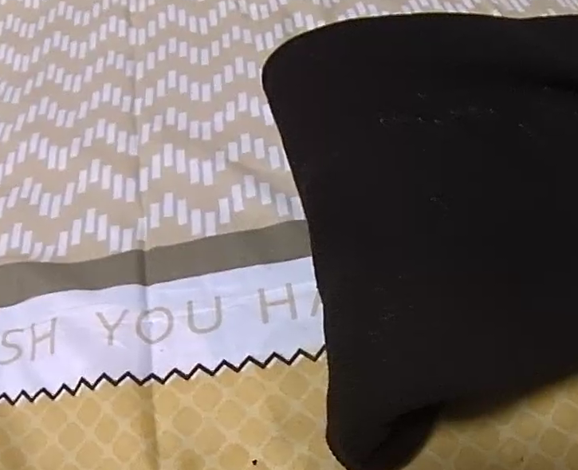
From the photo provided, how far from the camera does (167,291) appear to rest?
0.240 m

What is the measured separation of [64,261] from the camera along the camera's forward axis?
25.7cm

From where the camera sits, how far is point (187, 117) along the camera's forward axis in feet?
1.006

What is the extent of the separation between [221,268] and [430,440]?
0.357 feet

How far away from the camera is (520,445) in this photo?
0.621 ft

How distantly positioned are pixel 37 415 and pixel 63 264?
73 mm

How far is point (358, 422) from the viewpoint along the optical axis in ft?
0.592

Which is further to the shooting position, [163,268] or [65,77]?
[65,77]

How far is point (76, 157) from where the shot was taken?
0.977ft

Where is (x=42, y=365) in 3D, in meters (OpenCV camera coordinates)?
(-0.100, 0.049, 0.222)

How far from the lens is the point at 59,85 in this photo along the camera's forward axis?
1.106ft

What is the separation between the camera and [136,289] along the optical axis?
0.242 meters

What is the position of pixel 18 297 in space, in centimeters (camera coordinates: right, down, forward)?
(-12.0, 2.4, 24.5)

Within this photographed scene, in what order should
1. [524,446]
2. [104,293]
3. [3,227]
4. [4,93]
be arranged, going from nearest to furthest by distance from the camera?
[524,446], [104,293], [3,227], [4,93]

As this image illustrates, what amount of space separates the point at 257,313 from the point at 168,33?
8.32 inches

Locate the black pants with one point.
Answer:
(539, 206)

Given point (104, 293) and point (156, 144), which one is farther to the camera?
point (156, 144)

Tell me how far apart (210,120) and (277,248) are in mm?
92
